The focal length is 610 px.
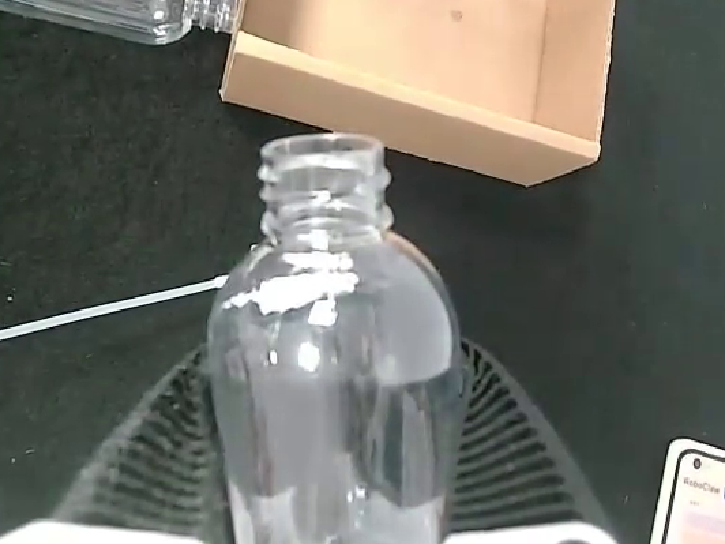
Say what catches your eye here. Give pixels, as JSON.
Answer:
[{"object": "uncapped bottle", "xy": [327, 337]}]

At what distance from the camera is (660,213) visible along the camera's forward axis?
0.31 m

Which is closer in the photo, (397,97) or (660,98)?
(397,97)

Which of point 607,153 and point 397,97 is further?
point 607,153

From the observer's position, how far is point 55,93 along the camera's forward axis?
0.778 feet

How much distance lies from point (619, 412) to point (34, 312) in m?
0.26

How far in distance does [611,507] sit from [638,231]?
136 millimetres

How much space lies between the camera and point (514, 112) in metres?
0.29

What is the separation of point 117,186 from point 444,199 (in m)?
0.14

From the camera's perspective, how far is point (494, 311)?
0.28 m

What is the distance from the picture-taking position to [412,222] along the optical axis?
0.893 feet

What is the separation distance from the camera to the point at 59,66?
0.24 meters

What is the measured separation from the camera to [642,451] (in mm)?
296

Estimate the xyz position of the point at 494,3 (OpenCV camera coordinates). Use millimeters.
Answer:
(63, -129, 293)

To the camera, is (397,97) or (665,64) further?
(665,64)

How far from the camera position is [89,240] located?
0.777ft

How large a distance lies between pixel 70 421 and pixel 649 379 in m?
0.26

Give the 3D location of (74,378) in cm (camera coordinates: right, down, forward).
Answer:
(-10.6, 3.9, 23.2)
